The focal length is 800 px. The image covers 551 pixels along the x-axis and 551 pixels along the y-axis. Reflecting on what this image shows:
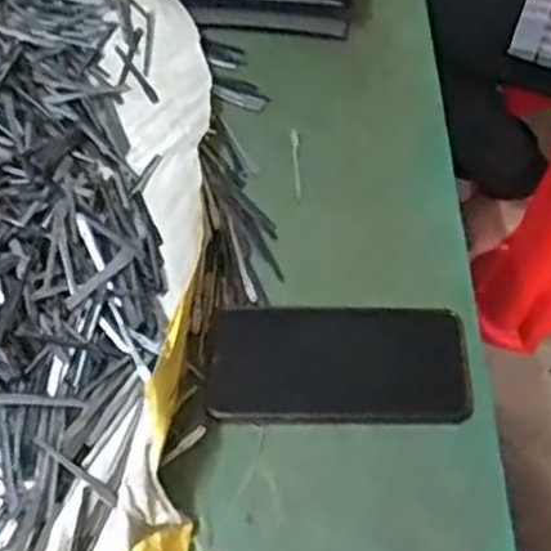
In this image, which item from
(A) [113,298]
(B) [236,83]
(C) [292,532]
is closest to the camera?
(C) [292,532]

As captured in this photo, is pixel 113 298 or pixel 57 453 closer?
pixel 57 453

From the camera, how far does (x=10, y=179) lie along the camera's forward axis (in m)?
0.55

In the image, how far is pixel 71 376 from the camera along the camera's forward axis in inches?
19.57

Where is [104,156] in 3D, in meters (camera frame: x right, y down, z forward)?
(-0.128, -0.089, 0.598)

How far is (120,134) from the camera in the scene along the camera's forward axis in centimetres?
61.0

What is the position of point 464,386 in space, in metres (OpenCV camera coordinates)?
(0.118, 0.070, 0.497)

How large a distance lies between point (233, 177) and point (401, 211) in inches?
5.02

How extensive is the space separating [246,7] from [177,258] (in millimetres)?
238

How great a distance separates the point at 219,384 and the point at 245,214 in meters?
0.14

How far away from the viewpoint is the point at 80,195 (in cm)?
54.5

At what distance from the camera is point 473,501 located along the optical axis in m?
0.47

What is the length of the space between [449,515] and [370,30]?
408mm

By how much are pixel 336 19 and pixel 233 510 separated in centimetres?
40.4

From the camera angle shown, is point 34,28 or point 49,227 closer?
point 49,227

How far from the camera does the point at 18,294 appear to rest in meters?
0.50

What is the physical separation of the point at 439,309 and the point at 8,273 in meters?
0.28

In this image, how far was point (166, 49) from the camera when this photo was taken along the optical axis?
0.65 metres

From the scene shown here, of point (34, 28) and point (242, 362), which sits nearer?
point (242, 362)

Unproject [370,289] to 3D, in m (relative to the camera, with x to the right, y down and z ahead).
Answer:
(0.064, 0.009, 0.537)

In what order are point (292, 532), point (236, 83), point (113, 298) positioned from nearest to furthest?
point (292, 532)
point (113, 298)
point (236, 83)

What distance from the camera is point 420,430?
487mm

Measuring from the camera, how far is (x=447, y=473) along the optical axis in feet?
1.57
